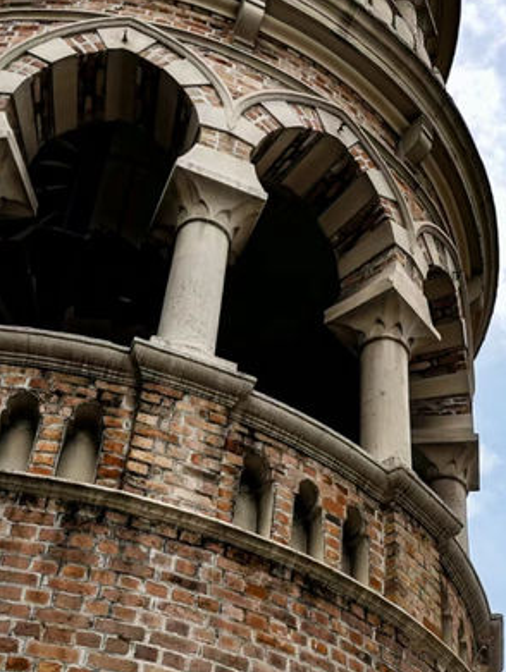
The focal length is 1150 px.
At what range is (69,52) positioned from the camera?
8622 mm

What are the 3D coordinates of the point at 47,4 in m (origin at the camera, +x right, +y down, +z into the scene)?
(-1.53, -2.48, 9.18)

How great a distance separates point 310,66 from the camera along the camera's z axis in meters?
9.58

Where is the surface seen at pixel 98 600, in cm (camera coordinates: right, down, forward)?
(-73, 126, 546)

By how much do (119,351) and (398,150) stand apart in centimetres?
419

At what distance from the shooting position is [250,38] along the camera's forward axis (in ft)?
30.5

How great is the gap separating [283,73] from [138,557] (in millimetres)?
4815

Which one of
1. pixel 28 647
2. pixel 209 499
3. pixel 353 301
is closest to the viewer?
pixel 28 647

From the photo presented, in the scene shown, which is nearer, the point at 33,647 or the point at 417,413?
the point at 33,647

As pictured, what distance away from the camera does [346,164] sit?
9.17 m

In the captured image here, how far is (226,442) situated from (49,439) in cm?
98

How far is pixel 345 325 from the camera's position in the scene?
870 centimetres

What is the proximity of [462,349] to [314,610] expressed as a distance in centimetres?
421

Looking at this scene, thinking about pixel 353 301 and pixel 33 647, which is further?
pixel 353 301

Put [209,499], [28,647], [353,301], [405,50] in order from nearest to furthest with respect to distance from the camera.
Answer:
[28,647] < [209,499] < [353,301] < [405,50]

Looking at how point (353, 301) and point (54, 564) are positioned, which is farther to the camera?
point (353, 301)

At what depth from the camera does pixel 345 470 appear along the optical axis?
22.8 ft

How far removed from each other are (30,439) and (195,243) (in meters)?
2.03

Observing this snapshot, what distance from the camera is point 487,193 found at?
10979 millimetres

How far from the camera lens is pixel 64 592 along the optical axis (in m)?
5.45

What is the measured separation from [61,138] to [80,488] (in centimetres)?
521

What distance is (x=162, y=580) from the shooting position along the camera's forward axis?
567 centimetres

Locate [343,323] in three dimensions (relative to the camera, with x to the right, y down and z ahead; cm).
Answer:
(68, -9, 869)
